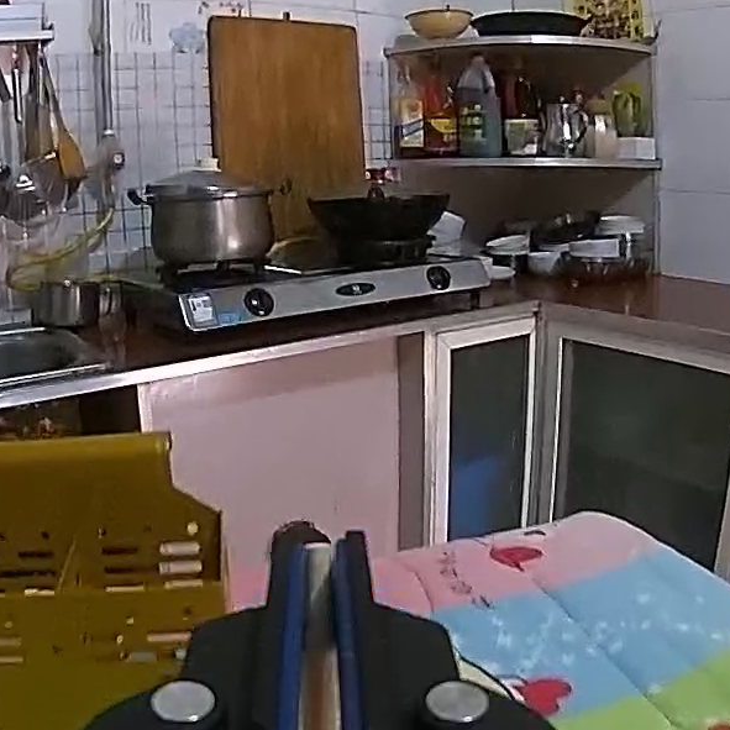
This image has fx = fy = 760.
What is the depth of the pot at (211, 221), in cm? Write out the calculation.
Physical size ≈ 22.4 cm
Edges: (151, 218), (268, 206)
Size in the image = √((268 − 151)² + (218 − 206)²) = 118 px
Depth = focal length × physical size / size in the image = 760 × 22.4 / 118 = 144.3 cm
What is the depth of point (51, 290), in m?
1.552
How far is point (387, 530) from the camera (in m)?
1.593
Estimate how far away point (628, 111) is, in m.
1.859
